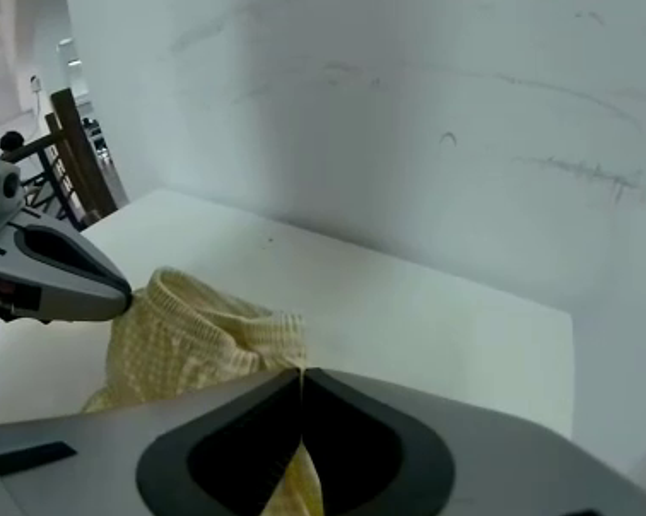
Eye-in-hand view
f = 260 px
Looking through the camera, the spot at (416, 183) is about 9.8 in away.
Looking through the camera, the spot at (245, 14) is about 8.8 in away.
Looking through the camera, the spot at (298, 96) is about 10.2 in away.
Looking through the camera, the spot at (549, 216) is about 7.5 in away.
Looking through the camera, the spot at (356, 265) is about 11.3 in away.
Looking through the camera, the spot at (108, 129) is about 25.1 in away.
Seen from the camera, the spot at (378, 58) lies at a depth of 7.7 in.
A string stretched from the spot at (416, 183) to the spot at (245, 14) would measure 11.2 in.
